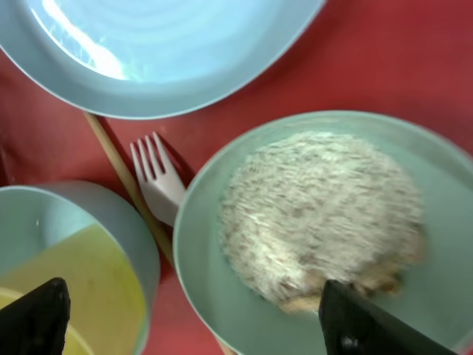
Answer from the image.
**gap between jaw tips and the pale blue-green bowl located at <454, 299> in centimeters? Number only.**
10.9

